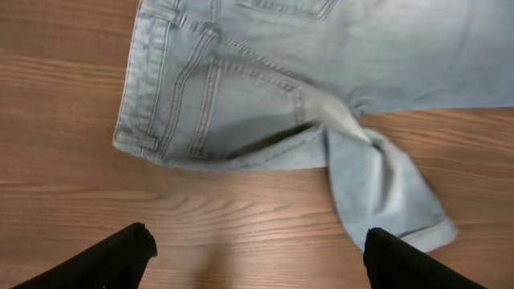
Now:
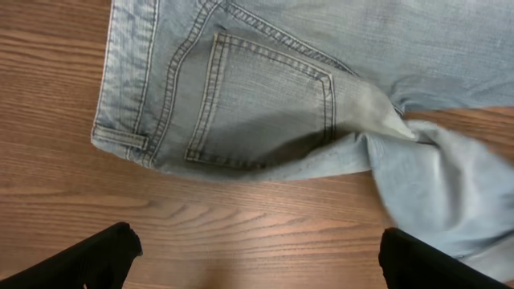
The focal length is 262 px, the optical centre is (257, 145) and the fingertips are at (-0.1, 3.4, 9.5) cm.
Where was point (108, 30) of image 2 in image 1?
[128, 57]
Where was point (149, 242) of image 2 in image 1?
[158, 231]
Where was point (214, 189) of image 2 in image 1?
[212, 182]
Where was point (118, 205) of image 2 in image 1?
[132, 199]
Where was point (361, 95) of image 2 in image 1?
[324, 102]
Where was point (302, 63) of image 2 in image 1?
[278, 78]
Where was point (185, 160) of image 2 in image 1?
[187, 157]
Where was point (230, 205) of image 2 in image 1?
[226, 195]
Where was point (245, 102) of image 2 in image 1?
[234, 109]
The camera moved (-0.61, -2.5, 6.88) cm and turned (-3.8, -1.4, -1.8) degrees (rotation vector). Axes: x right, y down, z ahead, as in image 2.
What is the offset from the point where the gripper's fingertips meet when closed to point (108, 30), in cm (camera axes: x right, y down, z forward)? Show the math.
Match in image 1: (128, 57)
Lens distortion: small
Without the rotation = (128, 57) rotated by (3.8, 1.4, 1.8) degrees = (136, 34)
Shift in x = 136 − 108 = 28 px
Pixels from centre = 136 − 257 = -121 px
Depth = (focal length × move right − pixels from centre × move ahead) ÷ shift = (262 × (-0.61) − (-121) × 6.88) ÷ 28 = (-159.82 − (-832.48)) ÷ 28 = 672.66 ÷ 28 = 24.0 cm
Right of the camera ≈ -13.9 cm
Down from the camera ≈ -10.7 cm
Offset = (right, down, depth) − fingertips = (-13.9, -10.7, 24.0) − (-0.1, 3.4, 9.5) = (-13.8, -14.1, 14.5) cm
Is that point where the fingertips would close? no
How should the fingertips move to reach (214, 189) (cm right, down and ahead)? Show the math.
Match in image 1: (212, 182)
Lens distortion: small
Without the rotation = (212, 182) rotated by (3.8, 1.4, 1.8) degrees = (218, 163)
Shift in y = 163 − 189 = -26 px
Pixels from centre = 163 − 145 = 18 px
Depth = (focal length × move down − pixels from centre × move ahead) ÷ shift = (262 × (-2.5) − 18 × 6.88) ÷ (-26) = (-655 − 123.84) ÷ (-26) = -778.84 ÷ (-26) = 30.0 cm
Right of the camera = (x − centre x) × depth ÷ focal length = (214 − 257) × 30.0 ÷ 262 = -4.9 cm
Down from the camera = (y − centre y) × depth ÷ focal length = (189 − 145) × 30.0 ÷ 262 = 5.0 cm
Offset = (right, down, depth) − fingertips = (-4.9, 5.0, 30.0) − (-0.1, 3.4, 9.5) = (-4.8, 1.6, 20.5) cm
Is that point where the fingertips would close? no
